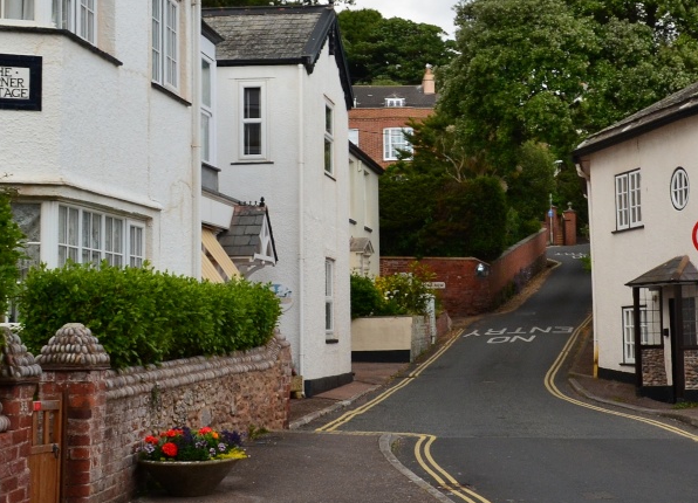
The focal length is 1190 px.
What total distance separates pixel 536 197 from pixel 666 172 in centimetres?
3257

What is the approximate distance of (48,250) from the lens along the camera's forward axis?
1302 cm

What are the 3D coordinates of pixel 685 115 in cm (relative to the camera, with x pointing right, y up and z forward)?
(693, 281, 2426)

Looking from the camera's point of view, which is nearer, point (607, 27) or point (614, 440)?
point (614, 440)

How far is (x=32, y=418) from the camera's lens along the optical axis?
30.3 ft

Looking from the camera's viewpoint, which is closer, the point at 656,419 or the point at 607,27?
the point at 656,419

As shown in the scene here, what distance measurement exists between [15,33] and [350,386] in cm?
1679

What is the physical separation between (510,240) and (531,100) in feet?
60.2

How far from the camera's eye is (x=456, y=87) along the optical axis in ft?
128

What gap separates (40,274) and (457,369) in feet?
71.1

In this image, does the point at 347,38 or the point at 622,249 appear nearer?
the point at 622,249

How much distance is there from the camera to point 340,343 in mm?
28494

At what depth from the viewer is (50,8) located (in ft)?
42.8

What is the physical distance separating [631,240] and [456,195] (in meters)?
22.2

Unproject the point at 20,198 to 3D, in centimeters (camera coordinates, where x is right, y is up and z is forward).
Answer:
(-357, 58, 1292)

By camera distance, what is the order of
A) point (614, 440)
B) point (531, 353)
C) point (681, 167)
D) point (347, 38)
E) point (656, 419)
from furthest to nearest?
point (347, 38), point (531, 353), point (681, 167), point (656, 419), point (614, 440)

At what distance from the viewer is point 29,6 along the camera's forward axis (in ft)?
42.7

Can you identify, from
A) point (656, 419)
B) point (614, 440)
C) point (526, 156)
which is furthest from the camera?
point (526, 156)

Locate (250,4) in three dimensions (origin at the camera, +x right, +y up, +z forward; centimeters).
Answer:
(-350, 876, 4163)

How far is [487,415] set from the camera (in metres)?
21.5

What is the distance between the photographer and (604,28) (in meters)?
37.2

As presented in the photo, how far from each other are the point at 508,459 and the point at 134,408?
599cm

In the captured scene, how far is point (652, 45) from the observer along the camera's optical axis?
1466 inches
